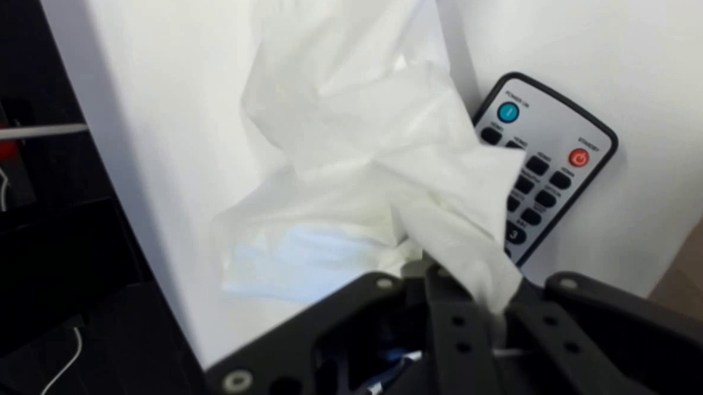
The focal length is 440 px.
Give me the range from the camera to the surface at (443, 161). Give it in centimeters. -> 14.1 cm or so.
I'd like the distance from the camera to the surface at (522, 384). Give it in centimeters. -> Maybe 8.5 cm.
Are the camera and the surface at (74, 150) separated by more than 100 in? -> no
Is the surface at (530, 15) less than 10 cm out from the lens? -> no
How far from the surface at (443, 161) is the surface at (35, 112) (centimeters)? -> Looks like 131.0 cm.
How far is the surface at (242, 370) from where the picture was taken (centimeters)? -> It's roughly 8.8 cm from the lens.
